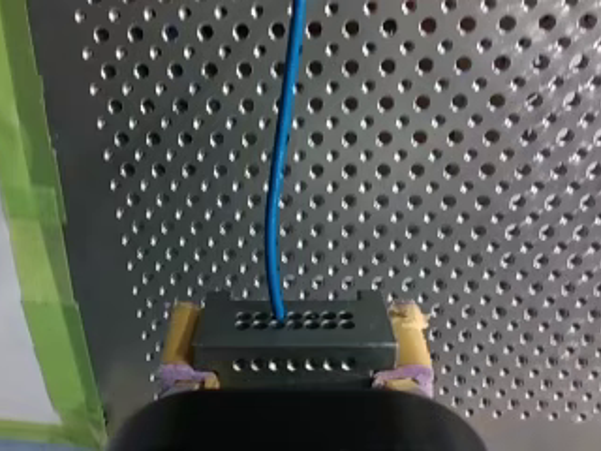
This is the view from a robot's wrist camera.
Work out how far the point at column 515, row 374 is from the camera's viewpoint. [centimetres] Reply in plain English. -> In this image, the depth of the point at column 515, row 374 is roughly 40.0 centimetres.
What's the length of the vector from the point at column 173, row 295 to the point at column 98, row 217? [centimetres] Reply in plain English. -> The point at column 173, row 295 and the point at column 98, row 217 sit about 7.4 centimetres from each other.
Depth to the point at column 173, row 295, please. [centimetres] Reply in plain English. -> The depth of the point at column 173, row 295 is 39.5 centimetres.
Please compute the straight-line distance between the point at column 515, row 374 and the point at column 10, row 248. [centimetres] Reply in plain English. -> A straight line from the point at column 515, row 374 to the point at column 10, row 248 would be 36.4 centimetres long.
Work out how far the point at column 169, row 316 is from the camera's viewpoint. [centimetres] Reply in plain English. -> The distance between the lens and the point at column 169, row 316 is 40.7 centimetres.
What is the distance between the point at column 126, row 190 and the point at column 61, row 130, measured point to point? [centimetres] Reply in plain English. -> The point at column 61, row 130 lies at a distance from the point at column 126, row 190 of about 5.2 centimetres.
